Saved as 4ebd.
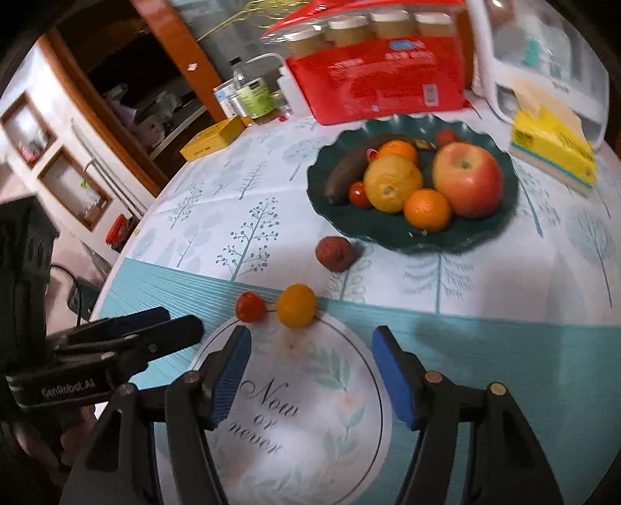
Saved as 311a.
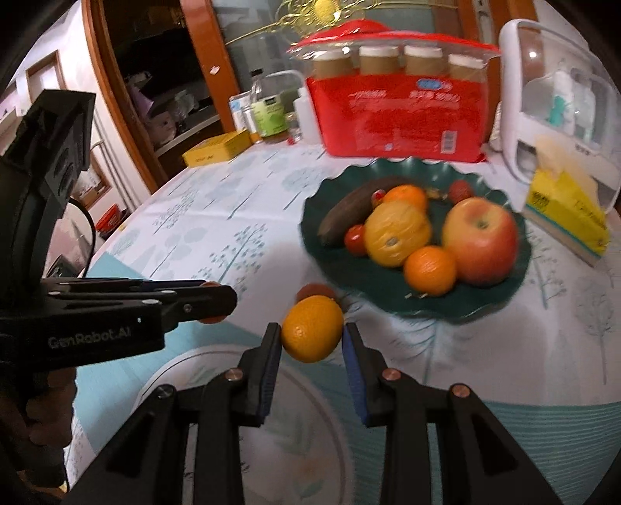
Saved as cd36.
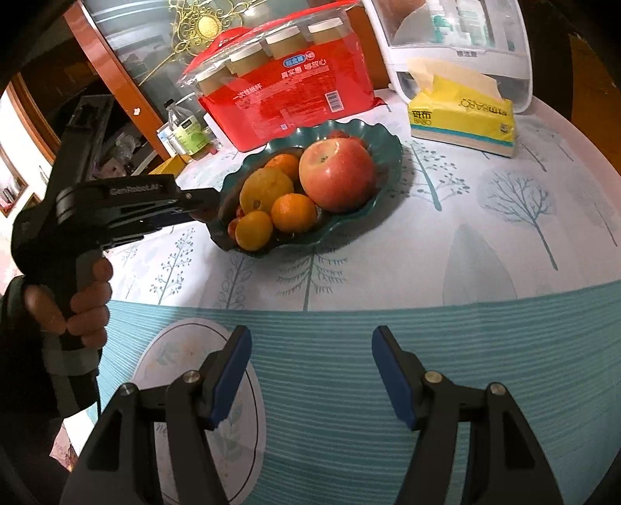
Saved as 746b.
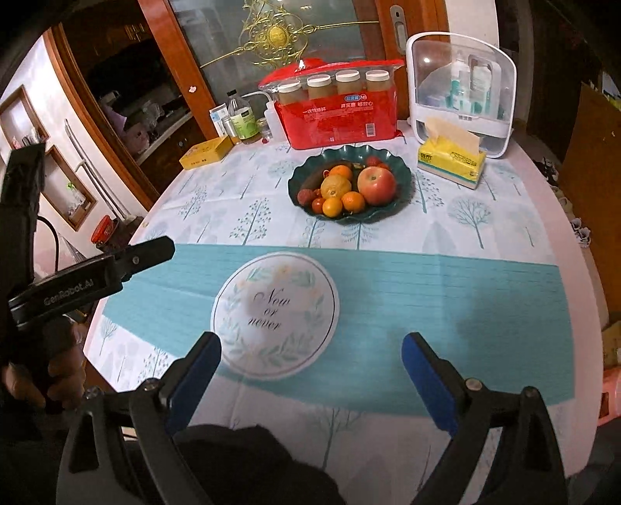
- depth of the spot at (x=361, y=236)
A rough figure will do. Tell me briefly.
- I'd estimate 15 in.
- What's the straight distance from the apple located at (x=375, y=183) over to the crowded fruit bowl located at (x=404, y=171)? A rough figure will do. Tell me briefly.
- Close to 4 in.
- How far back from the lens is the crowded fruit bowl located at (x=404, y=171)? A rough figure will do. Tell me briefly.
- Around 16 in.
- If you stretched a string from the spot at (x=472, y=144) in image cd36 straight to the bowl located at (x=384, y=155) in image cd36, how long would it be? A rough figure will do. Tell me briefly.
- They're about 5 in apart.
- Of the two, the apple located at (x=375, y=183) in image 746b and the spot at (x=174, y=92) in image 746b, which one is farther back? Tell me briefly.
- Looks like the spot at (x=174, y=92) in image 746b.
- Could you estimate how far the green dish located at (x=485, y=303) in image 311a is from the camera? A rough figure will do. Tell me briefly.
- Close to 5 in.
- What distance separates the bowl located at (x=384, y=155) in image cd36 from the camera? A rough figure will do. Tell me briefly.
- Roughly 9 in.
